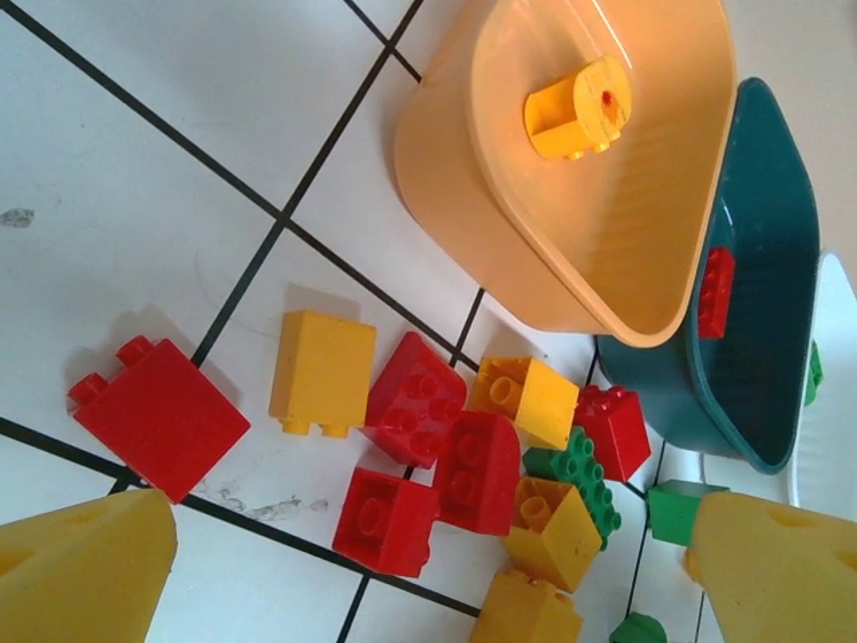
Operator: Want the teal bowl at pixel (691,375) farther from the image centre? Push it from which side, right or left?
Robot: left
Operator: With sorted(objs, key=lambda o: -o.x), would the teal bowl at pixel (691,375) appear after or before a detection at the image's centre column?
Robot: before
